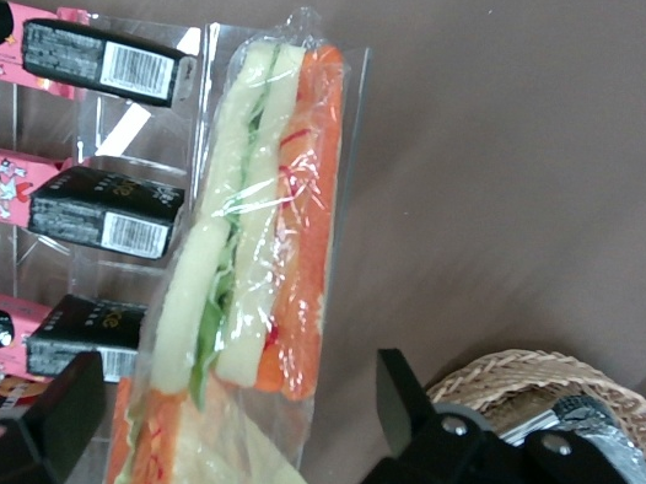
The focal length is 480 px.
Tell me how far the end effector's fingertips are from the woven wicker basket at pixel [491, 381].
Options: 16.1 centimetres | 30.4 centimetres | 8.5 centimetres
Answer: 30.4 centimetres
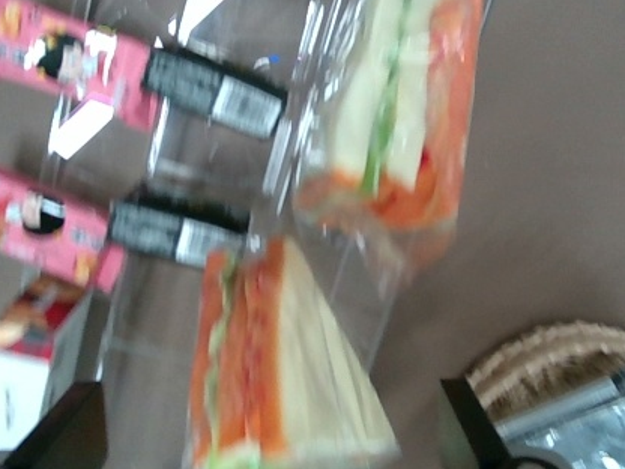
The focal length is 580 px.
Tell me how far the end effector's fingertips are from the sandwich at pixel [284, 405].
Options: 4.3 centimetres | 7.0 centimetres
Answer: 7.0 centimetres
